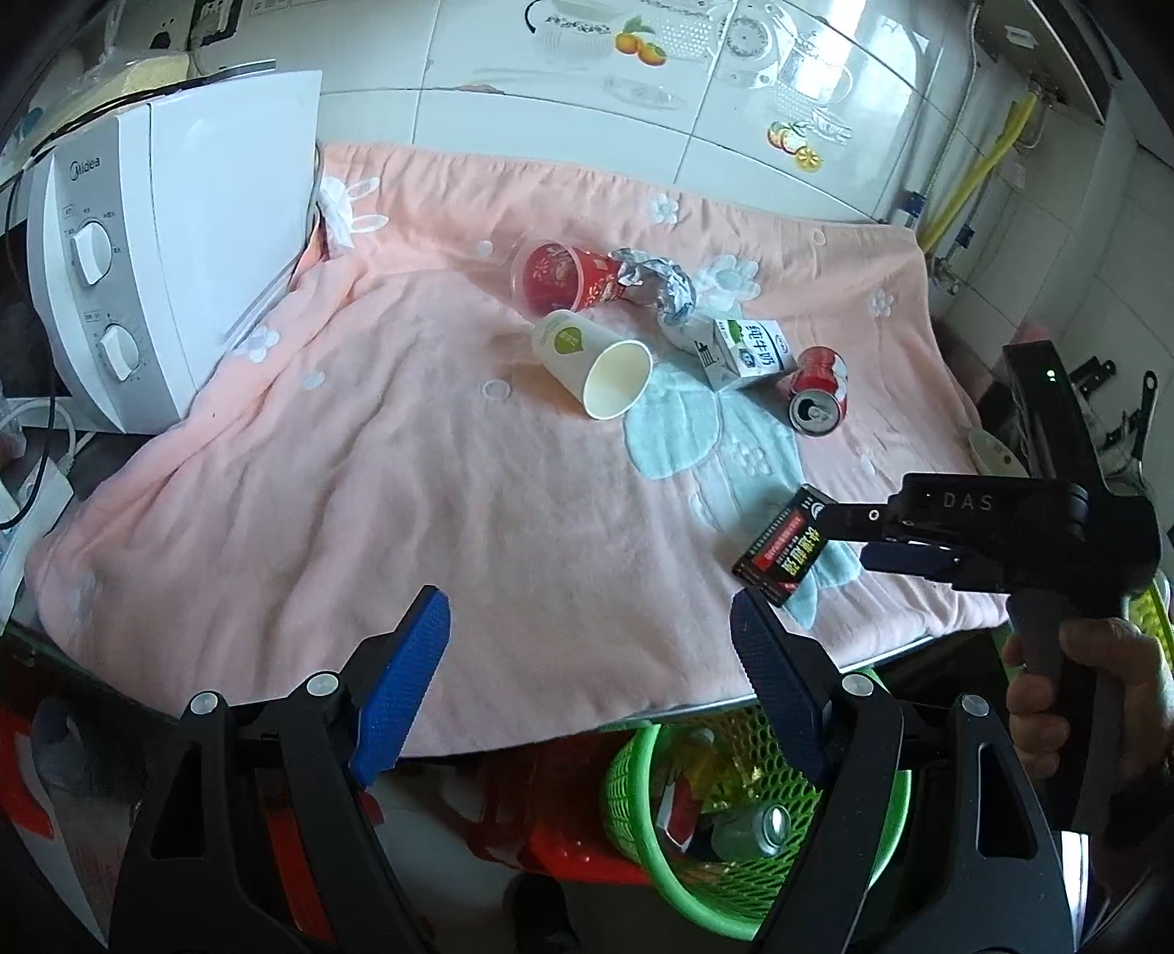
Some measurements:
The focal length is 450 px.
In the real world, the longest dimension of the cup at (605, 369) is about one hundred one millimetres.
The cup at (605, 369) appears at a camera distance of three hundred thirty-seven millimetres.
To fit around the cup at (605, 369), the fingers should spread fifty-five millimetres.
